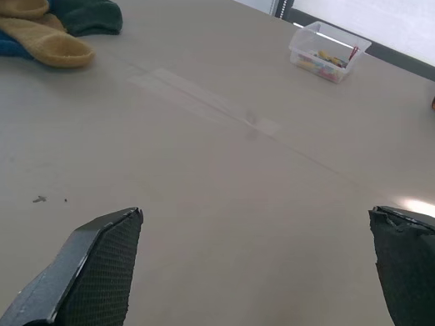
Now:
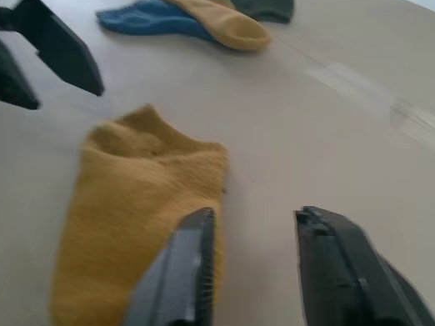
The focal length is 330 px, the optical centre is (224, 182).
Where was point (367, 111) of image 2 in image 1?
[181, 108]
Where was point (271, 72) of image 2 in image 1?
[96, 84]
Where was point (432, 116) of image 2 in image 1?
[236, 105]
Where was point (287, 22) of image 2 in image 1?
[116, 33]
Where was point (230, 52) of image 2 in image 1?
[56, 69]
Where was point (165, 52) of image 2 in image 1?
out of view
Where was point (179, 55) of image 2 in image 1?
[1, 78]
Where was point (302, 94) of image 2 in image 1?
[123, 102]
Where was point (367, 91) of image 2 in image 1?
[184, 90]
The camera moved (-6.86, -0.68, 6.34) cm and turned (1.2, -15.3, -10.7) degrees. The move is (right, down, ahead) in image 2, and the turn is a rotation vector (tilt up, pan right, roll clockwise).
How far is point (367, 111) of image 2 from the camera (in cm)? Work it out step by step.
Match in image 1: (181, 108)
Lens distortion: small
With the camera's turn undone = (181, 108) rotated by (-1.2, 15.3, 10.7) degrees = (283, 116)
Disparity in x = 283 - 367 = -84 px
Pixels from centre = 283 - 224 = 59 px
Depth = (focal length * move right - pixels from centre * move ahead) / disparity = (330 * (-6.86) - 59 * 6.34) / (-84) = (-2263.8 - 374.06) / (-84) = -2637.86 / (-84) = 31.4 cm
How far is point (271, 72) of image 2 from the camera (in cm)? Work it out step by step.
Match in image 1: (96, 84)
Lens distortion: small
With the camera's turn undone = (96, 84) rotated by (-1.2, 15.3, 10.7) degrees = (208, 84)
Disparity in x = 208 - 271 = -63 px
Pixels from centre = 208 - 224 = -16 px
Depth = (focal length * move right - pixels from centre * move ahead) / disparity = (330 * (-6.86) - (-16) * 6.34) / (-63) = (-2263.8 - (-101.44)) / (-63) = -2162.36 / (-63) = 34.3 cm
